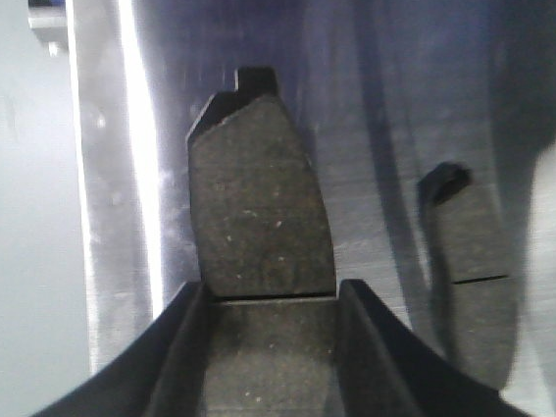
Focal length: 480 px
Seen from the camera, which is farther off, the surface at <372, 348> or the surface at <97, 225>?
surface at <97, 225>
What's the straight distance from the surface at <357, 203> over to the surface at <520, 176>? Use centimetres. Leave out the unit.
9.3
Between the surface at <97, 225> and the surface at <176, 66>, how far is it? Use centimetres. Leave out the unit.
9.7
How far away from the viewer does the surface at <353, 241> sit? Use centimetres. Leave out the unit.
26.2
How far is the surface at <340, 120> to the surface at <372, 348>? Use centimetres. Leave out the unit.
19.1
